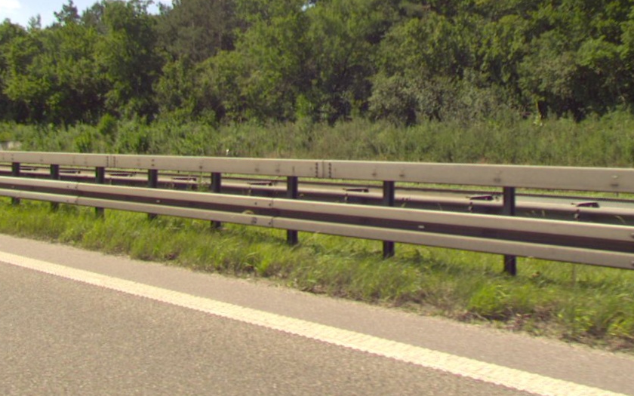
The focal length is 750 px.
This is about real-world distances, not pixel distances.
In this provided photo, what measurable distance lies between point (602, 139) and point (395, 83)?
39.5 feet

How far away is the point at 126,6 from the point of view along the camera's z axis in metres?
56.3

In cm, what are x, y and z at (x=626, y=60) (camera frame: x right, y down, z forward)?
(1315, -567, 3157)

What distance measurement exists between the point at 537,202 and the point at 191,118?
147 feet

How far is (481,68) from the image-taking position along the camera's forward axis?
3866cm

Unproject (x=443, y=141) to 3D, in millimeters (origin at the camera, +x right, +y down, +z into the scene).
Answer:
(5714, -2488, 33946)

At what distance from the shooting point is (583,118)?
36.2m

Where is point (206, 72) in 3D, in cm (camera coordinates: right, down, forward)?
(-904, -1002, 6077)

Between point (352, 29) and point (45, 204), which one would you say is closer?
point (45, 204)

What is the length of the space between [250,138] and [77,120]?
27.0m

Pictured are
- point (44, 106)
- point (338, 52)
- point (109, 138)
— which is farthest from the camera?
point (44, 106)

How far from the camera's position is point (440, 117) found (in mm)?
40491

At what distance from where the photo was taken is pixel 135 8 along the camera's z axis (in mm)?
57844

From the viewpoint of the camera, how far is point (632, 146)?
1107 inches

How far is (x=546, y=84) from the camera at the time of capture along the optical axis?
33.8 m

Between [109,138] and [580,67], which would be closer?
[580,67]

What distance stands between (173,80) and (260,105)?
7689 millimetres

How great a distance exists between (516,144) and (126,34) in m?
35.1

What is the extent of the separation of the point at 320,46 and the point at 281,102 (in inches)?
211

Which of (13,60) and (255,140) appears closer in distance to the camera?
(255,140)

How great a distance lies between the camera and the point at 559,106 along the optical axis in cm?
3553

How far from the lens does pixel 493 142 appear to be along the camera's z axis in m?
32.8

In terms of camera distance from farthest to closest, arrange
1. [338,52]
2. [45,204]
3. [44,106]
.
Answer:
[44,106], [338,52], [45,204]
